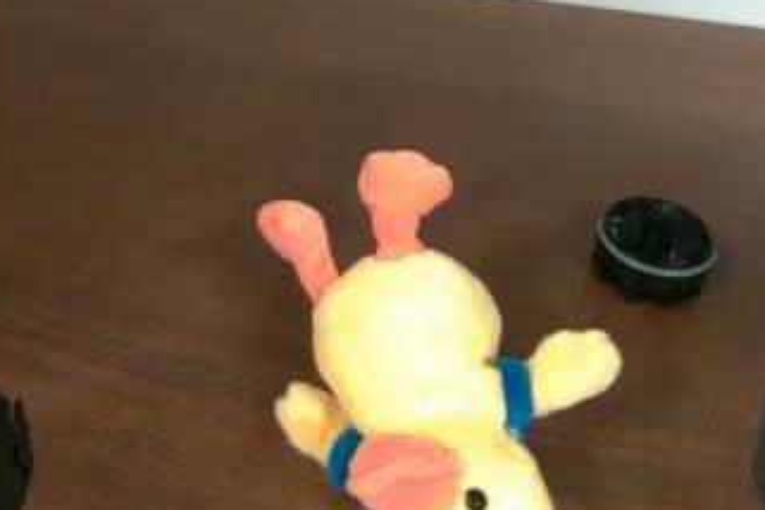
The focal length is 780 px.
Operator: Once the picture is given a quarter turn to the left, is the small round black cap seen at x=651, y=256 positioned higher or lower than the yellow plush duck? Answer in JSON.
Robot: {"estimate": "higher"}
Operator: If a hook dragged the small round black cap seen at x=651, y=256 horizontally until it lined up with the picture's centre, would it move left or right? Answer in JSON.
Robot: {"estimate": "left"}
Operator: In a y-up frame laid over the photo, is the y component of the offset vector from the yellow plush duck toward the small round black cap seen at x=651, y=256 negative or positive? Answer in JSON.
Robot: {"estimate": "positive"}
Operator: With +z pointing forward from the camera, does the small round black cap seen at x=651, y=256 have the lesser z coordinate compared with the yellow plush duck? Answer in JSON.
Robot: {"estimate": "no"}
